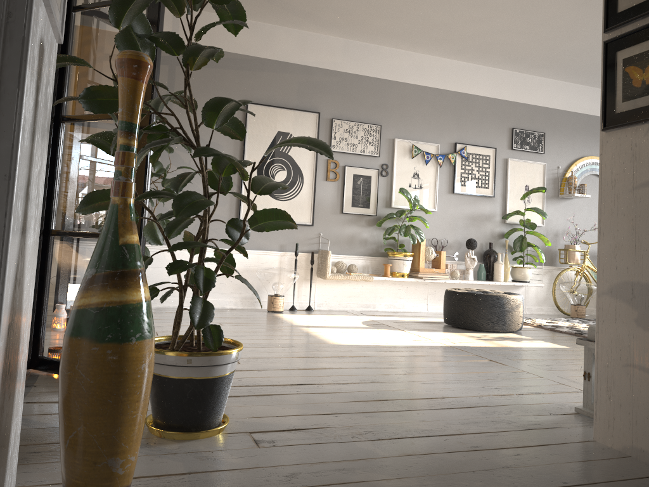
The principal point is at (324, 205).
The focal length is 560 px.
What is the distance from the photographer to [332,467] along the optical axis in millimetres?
1708

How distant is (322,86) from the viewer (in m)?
6.14

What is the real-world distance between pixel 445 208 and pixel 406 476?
5125mm

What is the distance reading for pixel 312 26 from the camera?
5.98 m

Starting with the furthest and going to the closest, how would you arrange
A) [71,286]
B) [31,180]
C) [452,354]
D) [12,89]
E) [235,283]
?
[235,283] > [452,354] > [71,286] > [31,180] > [12,89]

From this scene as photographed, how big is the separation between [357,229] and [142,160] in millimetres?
3913

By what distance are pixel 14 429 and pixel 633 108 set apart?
7.24 feet

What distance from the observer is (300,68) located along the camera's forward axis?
606 centimetres

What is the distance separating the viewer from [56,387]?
95.0 inches

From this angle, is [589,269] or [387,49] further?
[589,269]

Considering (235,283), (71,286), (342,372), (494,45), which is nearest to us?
(71,286)

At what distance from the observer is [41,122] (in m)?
1.38

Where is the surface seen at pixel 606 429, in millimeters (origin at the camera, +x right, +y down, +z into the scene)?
(1041, 827, 2067)

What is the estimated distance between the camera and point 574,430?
2225 millimetres

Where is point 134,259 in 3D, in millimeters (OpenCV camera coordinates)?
(-460, 131, 1353)

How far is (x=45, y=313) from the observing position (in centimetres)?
266

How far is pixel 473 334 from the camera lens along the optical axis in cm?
480

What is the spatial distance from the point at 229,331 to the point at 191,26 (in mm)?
2628

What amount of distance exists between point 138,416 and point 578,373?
2896 mm

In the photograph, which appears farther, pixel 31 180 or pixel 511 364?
pixel 511 364

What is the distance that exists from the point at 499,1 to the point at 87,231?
13.8 ft

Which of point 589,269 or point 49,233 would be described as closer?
point 49,233

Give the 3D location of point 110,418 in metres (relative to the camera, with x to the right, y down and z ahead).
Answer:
(-0.48, 0.48, 1.27)
